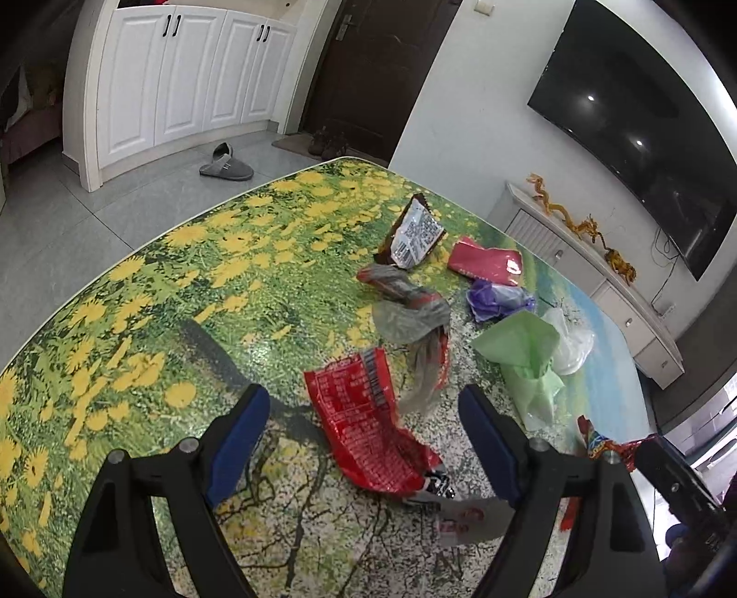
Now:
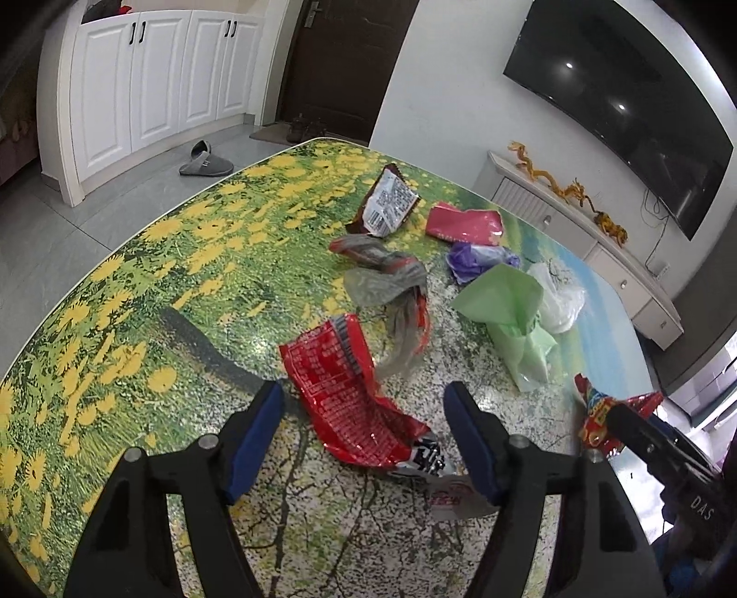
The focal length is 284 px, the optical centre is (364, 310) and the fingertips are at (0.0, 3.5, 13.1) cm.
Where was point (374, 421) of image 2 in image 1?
[389, 451]
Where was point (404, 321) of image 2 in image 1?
[425, 357]
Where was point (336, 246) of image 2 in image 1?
[364, 275]
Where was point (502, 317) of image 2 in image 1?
[517, 359]
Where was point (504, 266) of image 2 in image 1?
[523, 310]
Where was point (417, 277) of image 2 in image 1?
[441, 315]
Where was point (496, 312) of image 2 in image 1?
[512, 354]
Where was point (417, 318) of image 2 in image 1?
[439, 356]
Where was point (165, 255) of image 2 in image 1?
[188, 263]
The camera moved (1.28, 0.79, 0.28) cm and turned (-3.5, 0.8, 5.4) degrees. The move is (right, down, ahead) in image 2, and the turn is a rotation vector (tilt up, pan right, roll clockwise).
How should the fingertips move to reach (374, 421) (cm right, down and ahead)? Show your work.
In image 1: (389, 451)
Lens distortion: too large to triangulate
Depth by eye ≈ 11.6 cm
Right of the camera ≈ 0.4 cm
Down from the camera ≈ 4.8 cm
From the fingertips = (right, down, depth) - fingertips = (0.4, 4.8, 11.6) - (0.0, 3.5, 13.1) = (0.4, 1.3, -1.5) cm
Between the fingers? yes
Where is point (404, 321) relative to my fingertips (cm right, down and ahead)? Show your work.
In image 1: (425, 357)
Lens distortion: too large to triangulate
Depth by eye ≈ 16.1 cm
Right of the camera = (x - centre x) * depth / focal length = (404 - 364) * 16.1 / 284 = 2.3 cm
Down from the camera = (y - centre y) * depth / focal length = (321 - 310) * 16.1 / 284 = 0.6 cm
From the fingertips = (right, down, depth) - fingertips = (2.3, 0.6, 16.1) - (0.0, 3.5, 13.1) = (2.3, -2.9, 3.0) cm
Between the fingers? no
